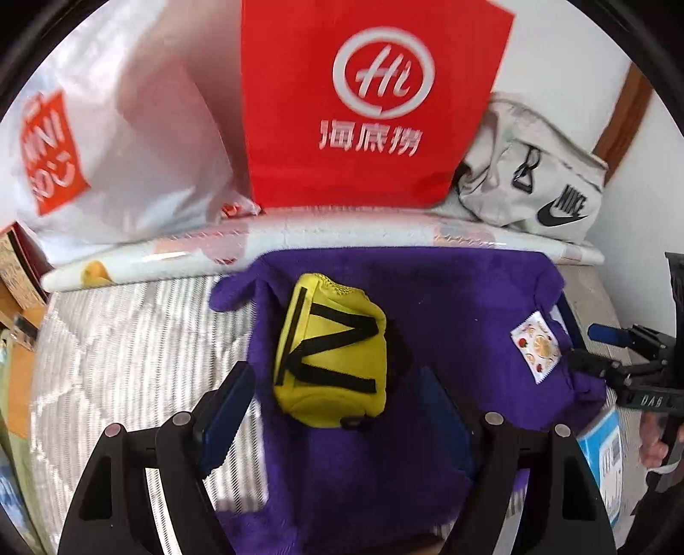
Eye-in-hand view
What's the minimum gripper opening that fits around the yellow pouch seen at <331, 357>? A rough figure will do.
~7 cm
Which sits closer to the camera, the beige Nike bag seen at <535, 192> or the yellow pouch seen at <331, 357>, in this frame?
The yellow pouch
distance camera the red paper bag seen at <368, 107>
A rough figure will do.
~18 cm
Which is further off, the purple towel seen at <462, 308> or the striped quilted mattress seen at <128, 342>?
The purple towel
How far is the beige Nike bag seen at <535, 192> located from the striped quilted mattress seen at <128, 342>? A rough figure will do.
~47 cm
